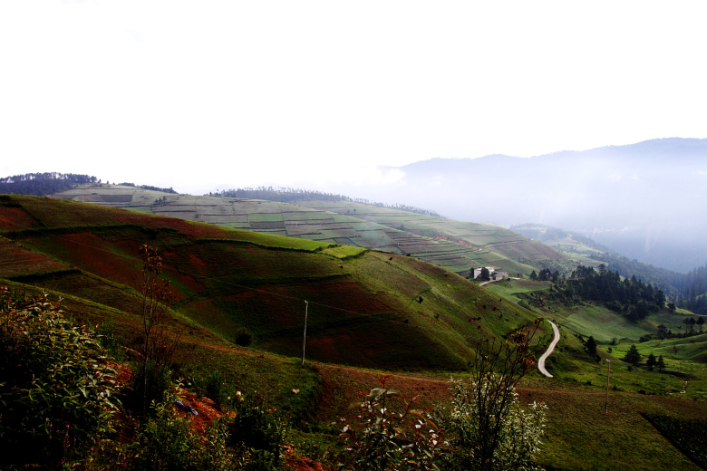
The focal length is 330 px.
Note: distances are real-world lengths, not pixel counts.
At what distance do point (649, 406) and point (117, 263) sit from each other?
6788cm

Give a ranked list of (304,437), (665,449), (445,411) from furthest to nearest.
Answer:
(665,449)
(304,437)
(445,411)

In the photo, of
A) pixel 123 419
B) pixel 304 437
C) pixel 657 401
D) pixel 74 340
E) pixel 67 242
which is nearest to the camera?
pixel 74 340

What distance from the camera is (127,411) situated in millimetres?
9422

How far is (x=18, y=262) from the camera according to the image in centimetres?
3547

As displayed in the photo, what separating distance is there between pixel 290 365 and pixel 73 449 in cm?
2175

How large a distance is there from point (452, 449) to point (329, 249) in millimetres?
66416

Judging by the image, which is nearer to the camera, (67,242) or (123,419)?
(123,419)

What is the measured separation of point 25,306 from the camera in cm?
712

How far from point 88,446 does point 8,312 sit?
305 cm

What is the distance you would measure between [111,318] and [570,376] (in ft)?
215

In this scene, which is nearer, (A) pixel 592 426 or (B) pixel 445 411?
(B) pixel 445 411

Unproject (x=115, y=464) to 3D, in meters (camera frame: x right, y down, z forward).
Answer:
(-4.50, 4.33, 6.20)

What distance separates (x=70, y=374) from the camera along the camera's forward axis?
19.7 ft

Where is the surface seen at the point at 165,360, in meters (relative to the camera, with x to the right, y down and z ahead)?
(-6.10, 4.07, 10.62)

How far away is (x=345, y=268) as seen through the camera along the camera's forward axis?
61.2 meters

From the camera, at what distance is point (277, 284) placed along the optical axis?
5144cm

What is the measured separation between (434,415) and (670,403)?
46.7 meters

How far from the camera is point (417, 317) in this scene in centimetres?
5238

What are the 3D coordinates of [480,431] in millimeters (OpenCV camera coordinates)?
(2341, 3607, 6020)

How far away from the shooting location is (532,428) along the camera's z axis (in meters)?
9.06

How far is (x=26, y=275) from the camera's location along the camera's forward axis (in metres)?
33.0

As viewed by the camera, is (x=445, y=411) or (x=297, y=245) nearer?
(x=445, y=411)
